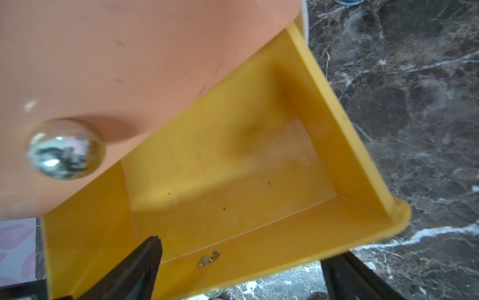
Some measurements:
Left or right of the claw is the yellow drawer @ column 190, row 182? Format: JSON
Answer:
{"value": "left"}
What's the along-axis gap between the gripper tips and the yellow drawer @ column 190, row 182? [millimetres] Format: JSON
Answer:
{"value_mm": 80}
